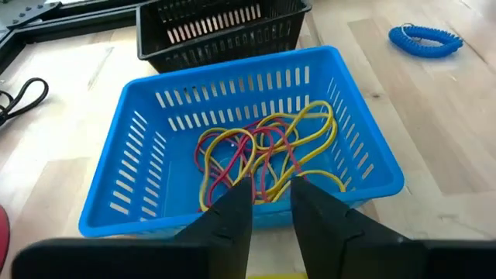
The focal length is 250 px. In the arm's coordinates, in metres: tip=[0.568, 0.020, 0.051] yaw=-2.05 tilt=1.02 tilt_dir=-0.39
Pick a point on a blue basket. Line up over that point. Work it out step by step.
Blue basket: pixel (178, 103)
Spot straight below the gripper: (279, 221)
Offset right in the picture ≈ -0.071 m
Offset up in the picture ≈ 0.091 m
Picture right, in the arm's axes = (cos(yaw), sin(yaw)) = (cos(-2.05), sin(-2.05)) = (-0.461, -0.887)
Picture up, in the arm's axes = (-sin(yaw), cos(yaw)) = (0.887, -0.461)
Move = offset right · picture right + offset up · picture up = -0.071 · (-0.461, -0.887) + 0.091 · (0.887, -0.461) = (0.113, 0.021) m
New position = tip + move = (0.568, 0.020) + (0.113, 0.021) = (0.681, 0.041) m
Length of the move = √(0.113² + 0.021²) = 0.115 m
Lined up already (within 0.02 m)? 0.115 ≥ 0.02, so no
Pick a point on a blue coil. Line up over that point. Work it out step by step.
Blue coil: pixel (401, 33)
Spot straight below the gripper: (279, 221)
Offset right in the picture ≈ 0.135 m
Offset up in the picture ≈ 0.185 m
Picture right, in the arm's axes = (cos(yaw), sin(yaw)) = (cos(-2.05), sin(-2.05)) = (-0.461, -0.887)
Picture up, in the arm's axes = (-sin(yaw), cos(yaw)) = (0.887, -0.461)
Move = offset right · picture right + offset up · picture up = 0.135 · (-0.461, -0.887) + 0.185 · (0.887, -0.461) = (0.102, -0.205) m
New position = tip + move = (0.568, 0.020) + (0.102, -0.205) = (0.670, -0.185) m
Length of the move = √(0.102² + (-0.205)²) = 0.229 m
Lined up already (within 0.02 m)? 0.229 ≥ 0.02, so no
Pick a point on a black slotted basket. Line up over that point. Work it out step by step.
Black slotted basket: pixel (171, 20)
Spot straight below the gripper: (279, 221)
Offset right in the picture ≈ -0.106 m
Offset up in the picture ≈ 0.234 m
Picture right, in the arm's axes = (cos(yaw), sin(yaw)) = (cos(-2.05), sin(-2.05)) = (-0.461, -0.887)
Picture up, in the arm's axes = (-sin(yaw), cos(yaw)) = (0.887, -0.461)
Move = offset right · picture right + offset up · picture up = -0.106 · (-0.461, -0.887) + 0.234 · (0.887, -0.461) = (0.256, -0.014) m
New position = tip + move = (0.568, 0.020) + (0.256, -0.014) = (0.824, 0.006) m
Length of the move = √(0.256² + (-0.014)²) = 0.256 m
Lined up already (within 0.02 m)? 0.256 ≥ 0.02, so no
